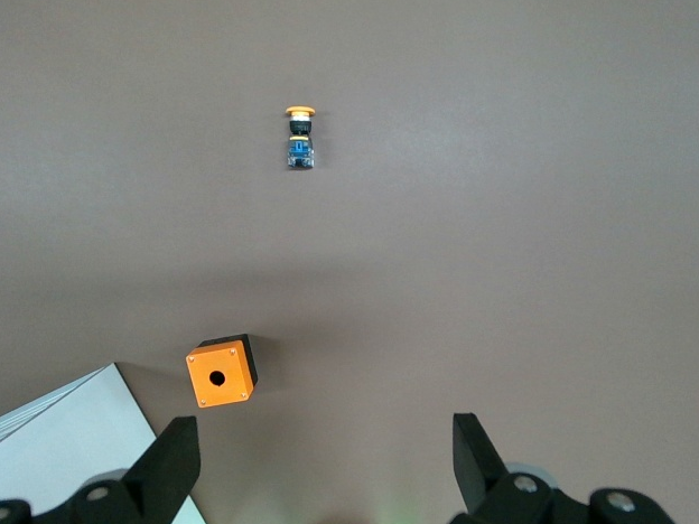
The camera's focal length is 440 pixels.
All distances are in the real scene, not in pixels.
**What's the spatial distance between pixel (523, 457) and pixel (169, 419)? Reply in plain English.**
The 3D distance between pixel (523, 457) and pixel (169, 419) comes to 55.7 centimetres.

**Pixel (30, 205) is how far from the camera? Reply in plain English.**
The distance between the lens and pixel (30, 205) is 62.2 centimetres.

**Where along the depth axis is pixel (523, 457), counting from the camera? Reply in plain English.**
The picture puts pixel (523, 457) at a depth of 67.0 centimetres.

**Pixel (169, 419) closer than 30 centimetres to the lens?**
no

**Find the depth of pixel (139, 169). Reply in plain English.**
From the look of it, pixel (139, 169) is 61.3 centimetres from the camera.

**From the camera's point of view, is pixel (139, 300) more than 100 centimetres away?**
no

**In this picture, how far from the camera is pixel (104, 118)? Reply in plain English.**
Pixel (104, 118) appears at a camera distance of 60.2 centimetres.

